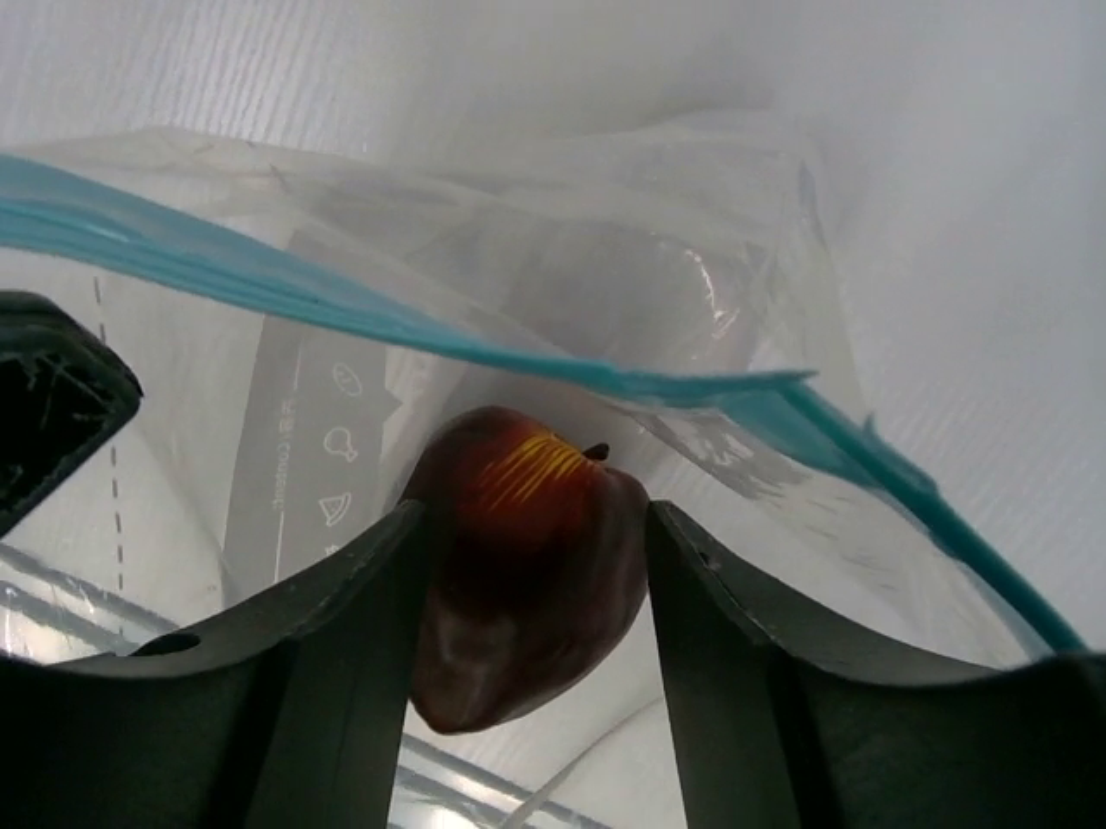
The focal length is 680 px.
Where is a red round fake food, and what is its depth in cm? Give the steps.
Pixel: (536, 594)
Endpoints: (520, 413), (535, 708)
Size in pixels = √((535 - 520)² + (708 - 413)²) = 295 px
True size ≈ 6.8 cm
Distance from the camera = focal length × true size / size in pixels = 680 × 6.8 / 295 = 15.7 cm
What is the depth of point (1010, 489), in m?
0.22
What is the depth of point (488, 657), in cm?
14.2
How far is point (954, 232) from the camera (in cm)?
19.6
